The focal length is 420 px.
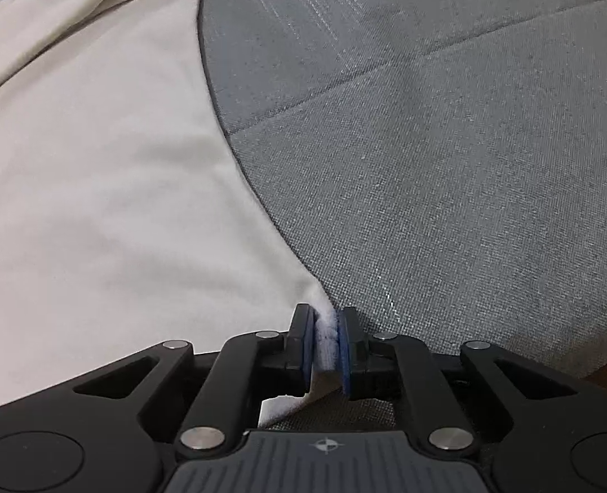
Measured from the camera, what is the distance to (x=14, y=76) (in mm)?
283

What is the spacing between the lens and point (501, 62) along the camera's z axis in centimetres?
19.5

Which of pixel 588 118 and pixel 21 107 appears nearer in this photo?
pixel 588 118

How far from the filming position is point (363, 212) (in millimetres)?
184

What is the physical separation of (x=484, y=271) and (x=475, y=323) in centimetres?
2.2

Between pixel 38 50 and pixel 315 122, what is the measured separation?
0.275 meters

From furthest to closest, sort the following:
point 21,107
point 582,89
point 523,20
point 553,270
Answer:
point 21,107 → point 523,20 → point 582,89 → point 553,270

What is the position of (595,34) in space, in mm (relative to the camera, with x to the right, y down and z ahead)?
(179, -129, 190)

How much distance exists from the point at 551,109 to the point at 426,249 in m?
0.103

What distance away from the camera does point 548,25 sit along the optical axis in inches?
7.79

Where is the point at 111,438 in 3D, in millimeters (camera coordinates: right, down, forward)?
(-30, 30, 57)

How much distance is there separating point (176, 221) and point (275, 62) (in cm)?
10.5

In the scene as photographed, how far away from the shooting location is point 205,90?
0.737ft

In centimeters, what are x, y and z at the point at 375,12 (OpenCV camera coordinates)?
(4.2, -14.0, 22.3)

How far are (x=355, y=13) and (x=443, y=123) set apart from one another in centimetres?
9.5

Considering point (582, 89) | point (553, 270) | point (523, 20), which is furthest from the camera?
point (523, 20)

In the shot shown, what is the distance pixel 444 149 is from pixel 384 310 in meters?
0.080

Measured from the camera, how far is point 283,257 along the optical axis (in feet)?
0.599

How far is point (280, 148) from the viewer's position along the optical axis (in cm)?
20.3

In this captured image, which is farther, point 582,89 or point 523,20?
point 523,20

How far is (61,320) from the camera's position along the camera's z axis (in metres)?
0.195

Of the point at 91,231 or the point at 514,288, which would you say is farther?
the point at 91,231

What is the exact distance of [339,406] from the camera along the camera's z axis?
144 mm
